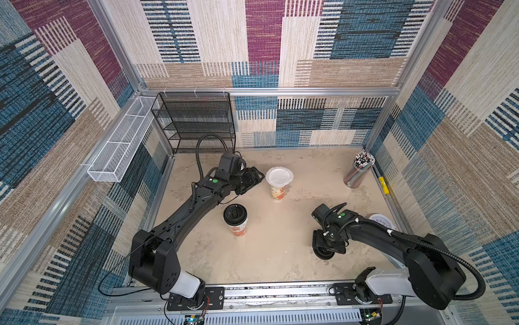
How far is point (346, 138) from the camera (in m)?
1.238
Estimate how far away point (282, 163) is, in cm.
115.6
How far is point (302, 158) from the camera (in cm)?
119.3
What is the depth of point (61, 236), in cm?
58.4
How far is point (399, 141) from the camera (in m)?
0.985
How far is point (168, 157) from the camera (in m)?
1.262
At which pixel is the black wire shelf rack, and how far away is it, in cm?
(187, 117), 110.3 cm
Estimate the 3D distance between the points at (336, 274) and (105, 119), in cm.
106.1
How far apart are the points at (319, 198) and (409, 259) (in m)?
0.588
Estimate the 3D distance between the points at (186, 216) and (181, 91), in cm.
66.6
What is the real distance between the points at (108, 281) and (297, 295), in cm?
70.1
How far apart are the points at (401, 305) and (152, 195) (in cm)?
117.1
